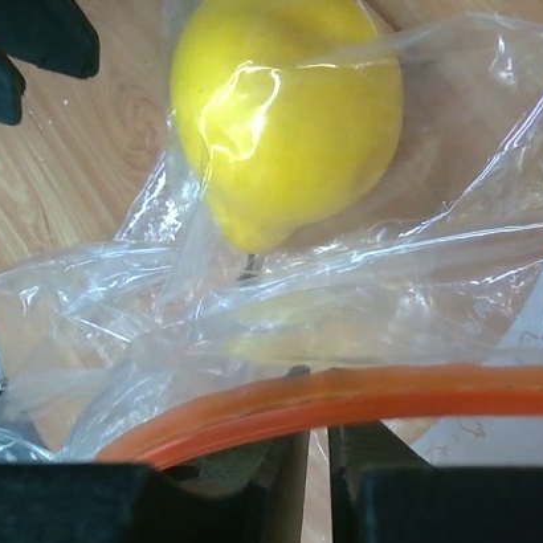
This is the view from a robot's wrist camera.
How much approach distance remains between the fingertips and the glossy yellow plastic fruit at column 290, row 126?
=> Approx. 5.3cm.
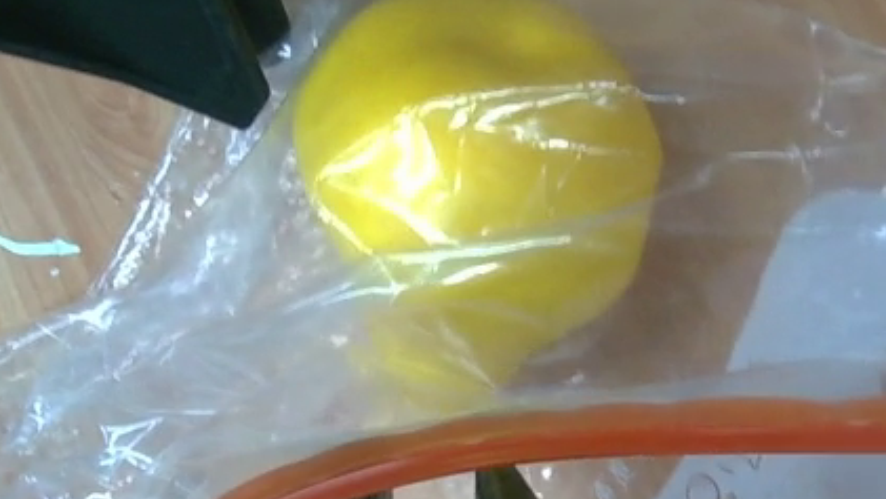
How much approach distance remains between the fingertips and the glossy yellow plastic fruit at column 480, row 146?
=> Approx. 3.7cm.
